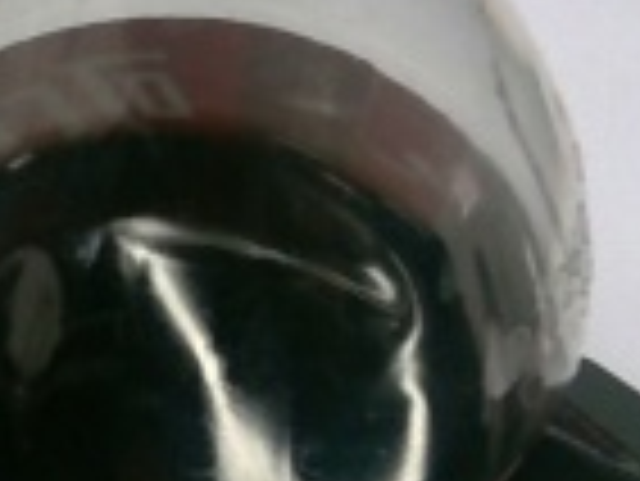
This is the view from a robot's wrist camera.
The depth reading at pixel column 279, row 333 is 73 millimeters.
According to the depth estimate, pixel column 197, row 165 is 75 millimeters from the camera.
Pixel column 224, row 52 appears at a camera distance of 79 millimeters.
